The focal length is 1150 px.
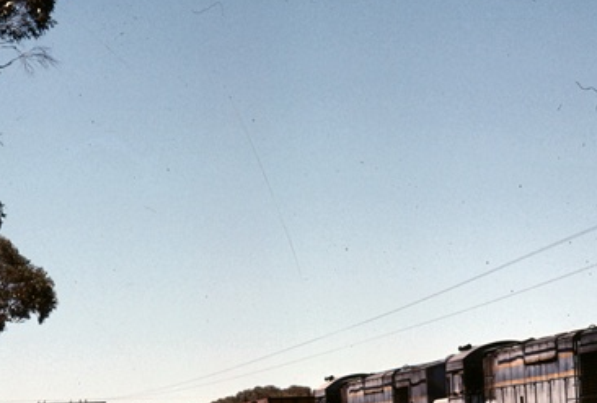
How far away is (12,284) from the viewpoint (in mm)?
40952

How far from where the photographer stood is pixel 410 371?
136ft

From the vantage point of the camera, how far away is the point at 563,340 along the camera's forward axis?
32.8 metres

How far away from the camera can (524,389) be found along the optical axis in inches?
1340

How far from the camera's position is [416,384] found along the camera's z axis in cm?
4061

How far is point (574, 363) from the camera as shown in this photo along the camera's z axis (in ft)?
105

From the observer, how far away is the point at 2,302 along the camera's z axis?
134 ft

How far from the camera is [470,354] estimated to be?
122 ft

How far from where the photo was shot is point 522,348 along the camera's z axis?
1372 inches
